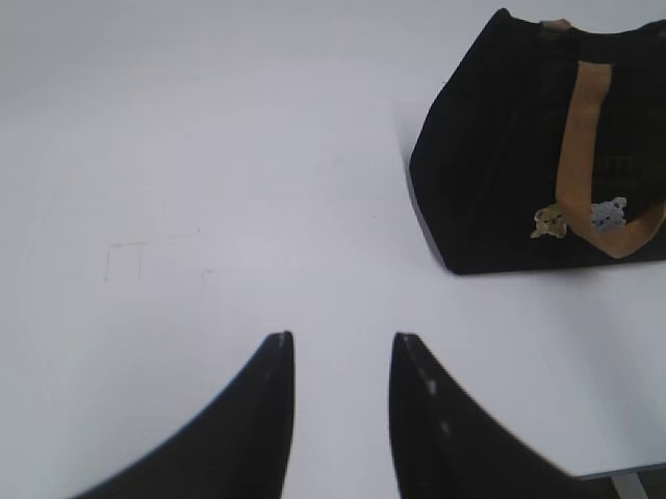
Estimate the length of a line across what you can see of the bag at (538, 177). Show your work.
Actual size ≈ 17.3 cm
Endpoints: (538, 24), (538, 268)
Size in the image = 268 − 24 = 244 px
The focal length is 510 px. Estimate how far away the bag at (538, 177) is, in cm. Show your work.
Distance from the camera = focal length × actual size / size in the image = 510 × 17.3 / 244 = 36.2 cm
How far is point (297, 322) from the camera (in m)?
0.332
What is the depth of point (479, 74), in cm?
34.0
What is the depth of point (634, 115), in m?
0.312
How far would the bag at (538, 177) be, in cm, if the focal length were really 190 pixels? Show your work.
Distance from the camera = focal length × actual size / size in the image = 190 × 17.3 / 244 = 13.5 cm
